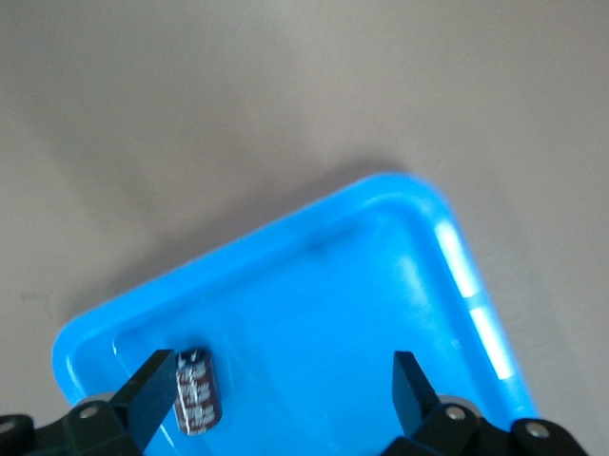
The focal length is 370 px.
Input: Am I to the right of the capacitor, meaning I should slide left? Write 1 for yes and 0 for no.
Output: 1
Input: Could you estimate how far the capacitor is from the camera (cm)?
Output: About 23.4 centimetres from the camera.
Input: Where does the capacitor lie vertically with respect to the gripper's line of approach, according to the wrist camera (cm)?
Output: Jog 4.5 centimetres down.
